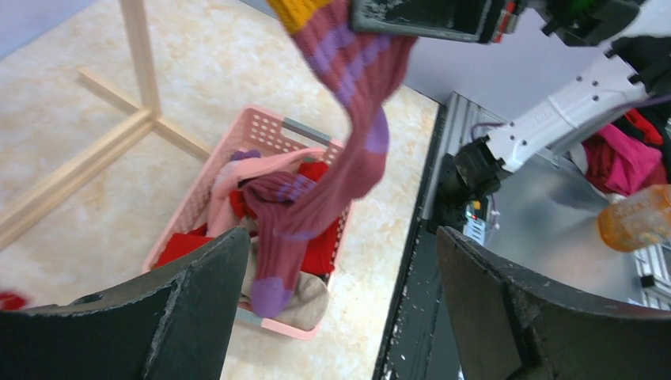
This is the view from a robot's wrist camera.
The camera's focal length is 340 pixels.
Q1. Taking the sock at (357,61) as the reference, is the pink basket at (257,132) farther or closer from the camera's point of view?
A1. farther

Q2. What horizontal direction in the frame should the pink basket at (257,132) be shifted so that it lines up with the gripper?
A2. right

